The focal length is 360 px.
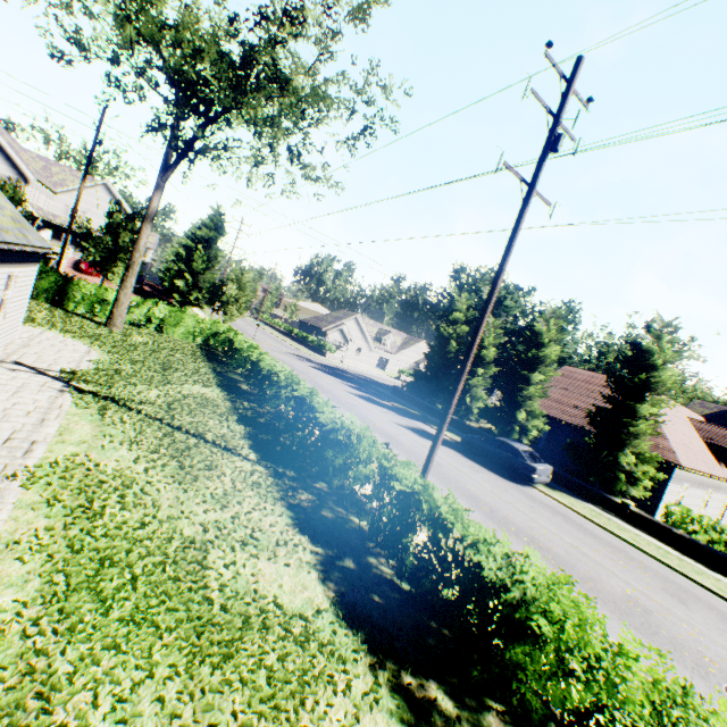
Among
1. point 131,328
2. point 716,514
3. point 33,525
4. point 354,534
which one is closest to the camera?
point 33,525

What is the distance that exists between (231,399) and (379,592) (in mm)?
10336

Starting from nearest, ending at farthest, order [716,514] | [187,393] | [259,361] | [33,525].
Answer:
1. [33,525]
2. [187,393]
3. [259,361]
4. [716,514]

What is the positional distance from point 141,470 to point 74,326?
14.1 metres

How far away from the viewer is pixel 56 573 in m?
4.66

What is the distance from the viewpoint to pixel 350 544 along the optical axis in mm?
7613

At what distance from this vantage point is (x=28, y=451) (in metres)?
6.89

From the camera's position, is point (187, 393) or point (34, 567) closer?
point (34, 567)

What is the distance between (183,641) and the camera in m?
4.31

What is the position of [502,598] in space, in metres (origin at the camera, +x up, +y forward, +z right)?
(-3.17, 4.91, 1.88)

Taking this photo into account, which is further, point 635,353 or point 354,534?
point 635,353

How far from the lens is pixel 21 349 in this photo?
39.5 feet

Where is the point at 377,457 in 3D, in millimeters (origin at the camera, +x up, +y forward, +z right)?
(-2095, 8125, 317)

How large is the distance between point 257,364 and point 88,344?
272 inches

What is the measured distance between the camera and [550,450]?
25.4 meters

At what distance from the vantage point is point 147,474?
7.53m

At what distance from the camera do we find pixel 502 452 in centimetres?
1892

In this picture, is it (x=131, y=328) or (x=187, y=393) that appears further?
(x=131, y=328)

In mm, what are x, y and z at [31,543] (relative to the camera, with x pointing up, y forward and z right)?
(-2455, 4957, -4531)

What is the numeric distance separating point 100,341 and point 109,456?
442 inches

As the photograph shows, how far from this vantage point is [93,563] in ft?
16.4

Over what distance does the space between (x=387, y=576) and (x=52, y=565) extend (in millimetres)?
5261

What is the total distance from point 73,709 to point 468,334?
34.9m
